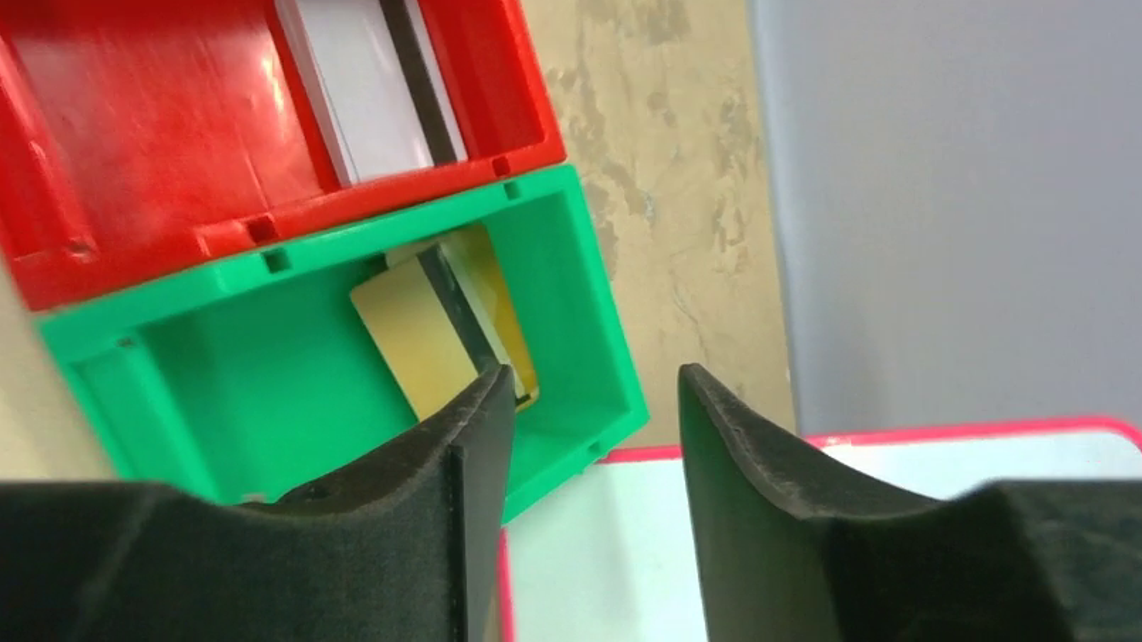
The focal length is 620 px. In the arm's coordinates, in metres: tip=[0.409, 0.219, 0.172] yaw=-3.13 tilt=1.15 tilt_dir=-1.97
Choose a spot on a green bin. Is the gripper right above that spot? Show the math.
Green bin: at (229, 387)
Going straight down, the gripper lands at: (358, 373)
Offset right in the image: about -0.049 m
Offset up in the image: about -0.005 m
Image right, in the arm's axes = (cos(yaw), sin(yaw)) = (cos(-3.13), sin(-3.13)) = (-1.000, -0.012)
Image up, in the arm's axes = (-sin(yaw), cos(yaw)) = (0.012, -1.000)
Move = offset right * image right + offset up * image up = -0.049 * (-1.000, -0.012) + (-0.005) * (0.012, -1.000) = (0.049, 0.006) m
New position = tip + move = (0.409, 0.219) + (0.049, 0.006) = (0.458, 0.225) m
Distance to move = sqrt(0.049^2 + 0.006^2) = 0.049 m
Lined up (within 0.02 m)? 0.049 >= 0.02, so no
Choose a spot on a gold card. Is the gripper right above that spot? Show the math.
Gold card: at (406, 338)
Going straight down, the gripper lands at: (358, 373)
Offset right in the image: about 0.017 m
Offset up in the image: about 0.016 m
Image right, in the arm's axes = (cos(yaw), sin(yaw)) = (cos(-3.13), sin(-3.13)) = (-1.000, -0.012)
Image up, in the arm's axes = (-sin(yaw), cos(yaw)) = (0.012, -1.000)
Move = offset right * image right + offset up * image up = 0.017 * (-1.000, -0.012) + 0.016 * (0.012, -1.000) = (-0.017, -0.016) m
New position = tip + move = (0.409, 0.219) + (-0.017, -0.016) = (0.392, 0.203) m
Distance to move = sqrt((-0.017)^2 + (-0.016)^2) = 0.023 m
Lined up (within 0.02 m)? 0.023 >= 0.02, so no
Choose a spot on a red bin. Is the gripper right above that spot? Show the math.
Red bin: at (145, 118)
Going straight down, the gripper lands at: (358, 373)
Offset right in the image: about -0.082 m
Offset up in the image: about 0.093 m
Image right, in the arm's axes = (cos(yaw), sin(yaw)) = (cos(-3.13), sin(-3.13)) = (-1.000, -0.012)
Image up, in the arm's axes = (-sin(yaw), cos(yaw)) = (0.012, -1.000)
Move = offset right * image right + offset up * image up = -0.082 * (-1.000, -0.012) + 0.093 * (0.012, -1.000) = (0.083, -0.092) m
New position = tip + move = (0.409, 0.219) + (0.083, -0.092) = (0.492, 0.127) m
Distance to move = sqrt(0.083^2 + (-0.092)^2) = 0.124 m
Lined up (within 0.02 m)? 0.124 >= 0.02, so no
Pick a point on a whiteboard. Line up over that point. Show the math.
Whiteboard: at (613, 554)
Going straight down, the gripper lands at: (358, 373)
Offset right in the image: about 0.101 m
Offset up in the image: about -0.084 m
Image right, in the arm's axes = (cos(yaw), sin(yaw)) = (cos(-3.13), sin(-3.13)) = (-1.000, -0.012)
Image up, in the arm's axes = (-sin(yaw), cos(yaw)) = (0.012, -1.000)
Move = offset right * image right + offset up * image up = 0.101 * (-1.000, -0.012) + (-0.084) * (0.012, -1.000) = (-0.102, 0.083) m
New position = tip + move = (0.409, 0.219) + (-0.102, 0.083) = (0.307, 0.302) m
Distance to move = sqrt((-0.102)^2 + 0.083^2) = 0.132 m
Lined up before the move (within 0.02 m)? 0.132 >= 0.02, so no
